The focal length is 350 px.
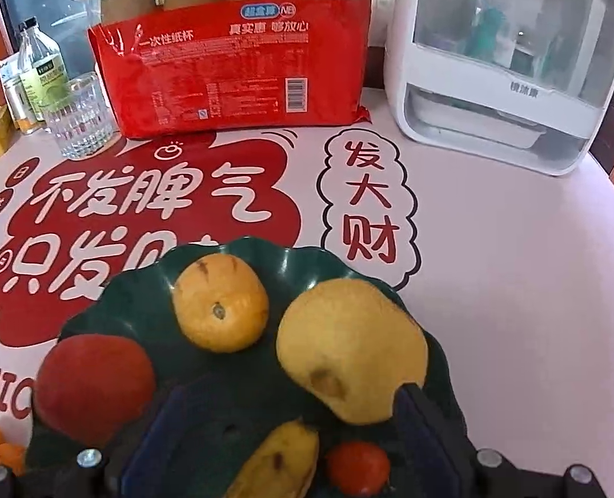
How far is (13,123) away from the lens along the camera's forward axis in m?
0.45

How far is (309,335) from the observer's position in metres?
0.14

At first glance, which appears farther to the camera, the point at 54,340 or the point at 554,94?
the point at 554,94

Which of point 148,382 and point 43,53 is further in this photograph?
point 43,53

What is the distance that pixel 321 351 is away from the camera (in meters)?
0.14

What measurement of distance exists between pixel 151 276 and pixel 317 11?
27.3 cm

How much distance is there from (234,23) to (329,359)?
303 millimetres

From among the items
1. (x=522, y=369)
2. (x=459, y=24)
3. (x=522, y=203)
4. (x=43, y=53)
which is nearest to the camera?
(x=522, y=369)

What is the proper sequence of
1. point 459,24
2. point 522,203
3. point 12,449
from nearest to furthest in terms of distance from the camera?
point 12,449 → point 459,24 → point 522,203

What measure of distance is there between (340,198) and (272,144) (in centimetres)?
10.9

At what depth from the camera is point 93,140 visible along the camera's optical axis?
36.2 cm

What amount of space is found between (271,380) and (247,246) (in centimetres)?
8.6

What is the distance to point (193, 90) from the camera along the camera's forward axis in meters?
0.32

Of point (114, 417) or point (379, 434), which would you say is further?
point (379, 434)

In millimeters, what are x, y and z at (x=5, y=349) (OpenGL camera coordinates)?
(-234, -70, -188)

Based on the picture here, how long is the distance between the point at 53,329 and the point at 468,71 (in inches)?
16.09

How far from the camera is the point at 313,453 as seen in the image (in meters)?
0.13

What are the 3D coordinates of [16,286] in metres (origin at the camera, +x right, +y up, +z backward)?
(-0.256, -0.023, -0.228)

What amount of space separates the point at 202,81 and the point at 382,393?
326mm

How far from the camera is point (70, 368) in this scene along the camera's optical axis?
0.403 feet

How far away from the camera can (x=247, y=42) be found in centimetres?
29.0

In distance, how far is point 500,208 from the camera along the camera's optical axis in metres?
0.30

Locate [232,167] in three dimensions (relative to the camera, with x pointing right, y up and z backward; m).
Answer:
(-0.071, 0.080, -0.325)
